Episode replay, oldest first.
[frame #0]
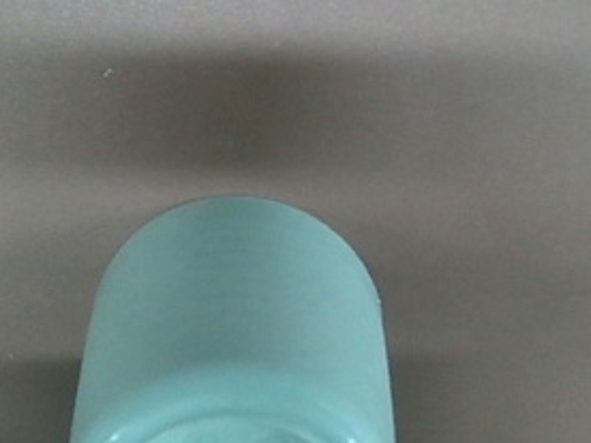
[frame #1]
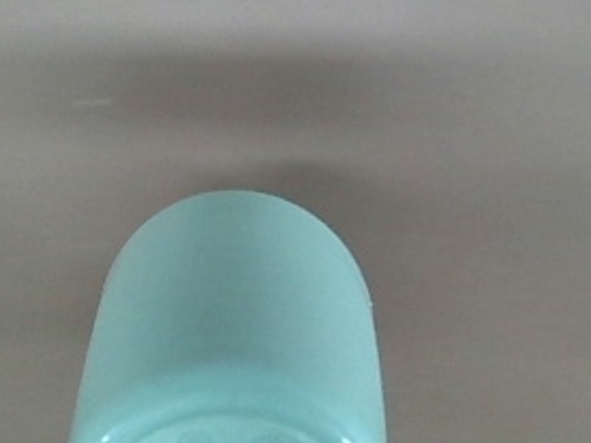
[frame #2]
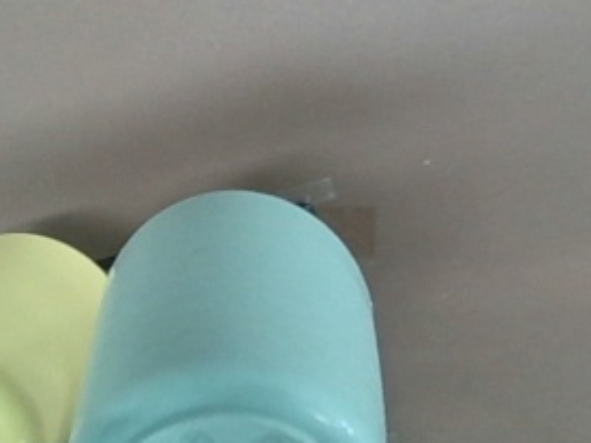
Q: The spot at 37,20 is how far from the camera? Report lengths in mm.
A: around 350 millimetres
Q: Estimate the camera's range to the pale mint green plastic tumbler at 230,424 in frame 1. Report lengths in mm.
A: around 131 millimetres
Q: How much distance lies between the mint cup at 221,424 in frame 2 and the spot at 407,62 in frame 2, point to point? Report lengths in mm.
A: around 250 millimetres
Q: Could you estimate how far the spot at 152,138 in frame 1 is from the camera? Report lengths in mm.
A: around 315 millimetres
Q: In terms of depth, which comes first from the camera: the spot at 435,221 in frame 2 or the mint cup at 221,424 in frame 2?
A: the mint cup at 221,424 in frame 2
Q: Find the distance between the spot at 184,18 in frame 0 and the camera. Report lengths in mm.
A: around 192 millimetres
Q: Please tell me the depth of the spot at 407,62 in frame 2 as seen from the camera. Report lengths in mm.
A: around 353 millimetres
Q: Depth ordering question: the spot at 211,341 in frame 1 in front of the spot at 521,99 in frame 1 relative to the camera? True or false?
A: true
